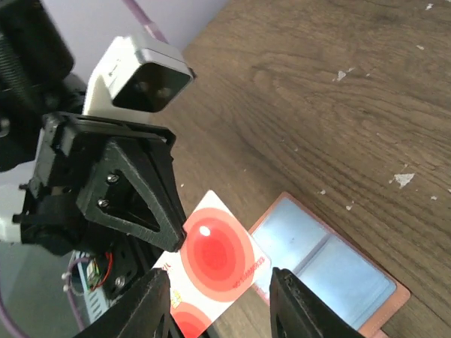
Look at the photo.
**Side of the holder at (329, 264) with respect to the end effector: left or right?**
Right.

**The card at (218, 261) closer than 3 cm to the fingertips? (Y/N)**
N.

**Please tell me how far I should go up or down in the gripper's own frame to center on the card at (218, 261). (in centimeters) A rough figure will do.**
Down 4 cm.

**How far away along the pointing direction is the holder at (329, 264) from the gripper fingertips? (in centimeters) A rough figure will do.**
15 cm.

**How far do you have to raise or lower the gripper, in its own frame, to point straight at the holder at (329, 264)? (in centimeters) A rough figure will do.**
Down 12 cm.

